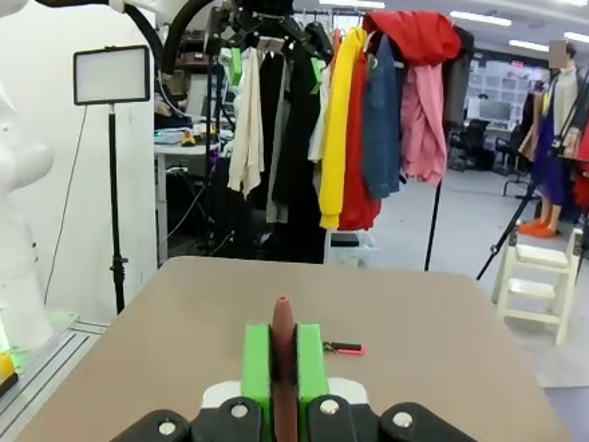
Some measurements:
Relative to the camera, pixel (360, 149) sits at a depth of 1822 mm.
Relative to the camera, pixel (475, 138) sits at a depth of 5440 mm.
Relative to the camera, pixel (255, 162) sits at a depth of 1852 mm.
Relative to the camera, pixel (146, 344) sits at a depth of 632 mm.
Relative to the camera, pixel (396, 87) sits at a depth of 1835 mm.
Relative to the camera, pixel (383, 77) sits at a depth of 1777 mm.
